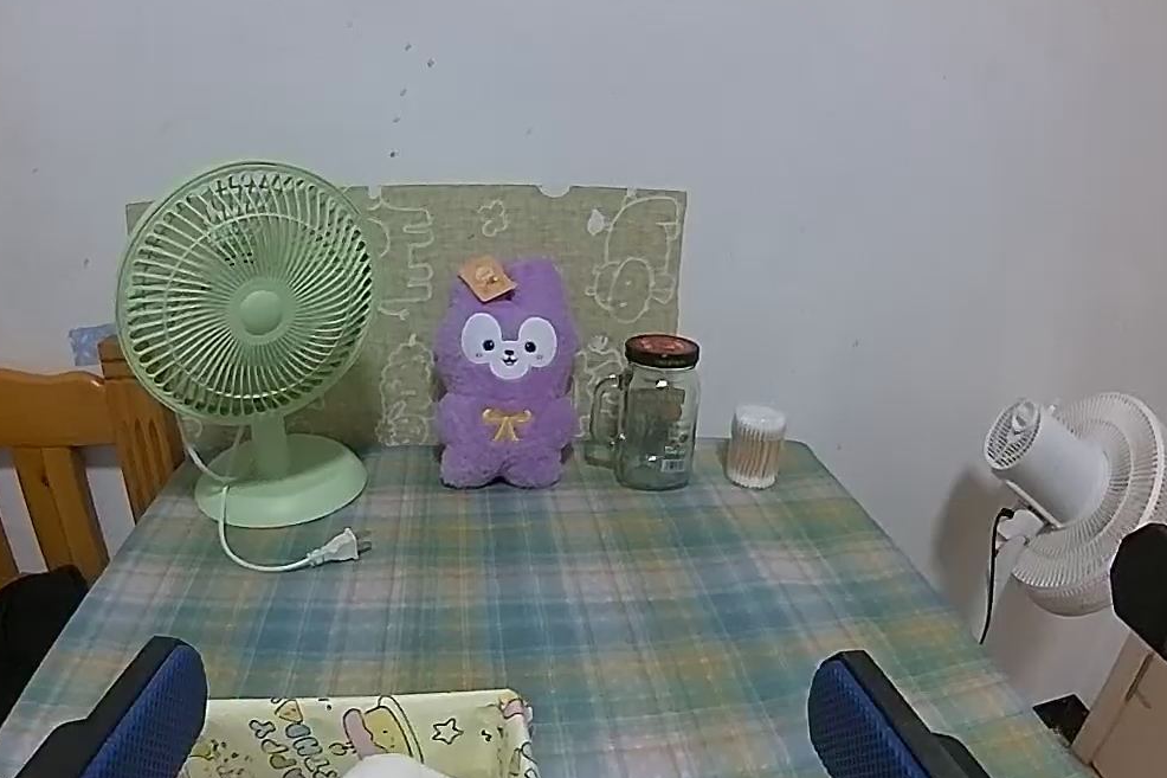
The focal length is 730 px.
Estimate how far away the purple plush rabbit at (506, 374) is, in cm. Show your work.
Actual size ≈ 13.3 cm
Edge pixels: (436, 374), (572, 374)
Size in pixels = 572 − 436 = 136 px
Distance from the camera = focal length × actual size ÷ size in pixels = 730 × 13.3 ÷ 136 = 71.4 cm
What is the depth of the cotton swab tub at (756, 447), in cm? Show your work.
Actual size ≈ 8.4 cm
Edge pixels: (746, 488), (762, 406)
Size in pixels = √((762 − 746)² + (488 − 406)²) = 84 px
Distance from the camera = focal length × actual size ÷ size in pixels = 730 × 8.4 ÷ 84 = 73.0 cm
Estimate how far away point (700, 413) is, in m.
0.814
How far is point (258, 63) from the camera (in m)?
0.634
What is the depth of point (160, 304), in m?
0.502
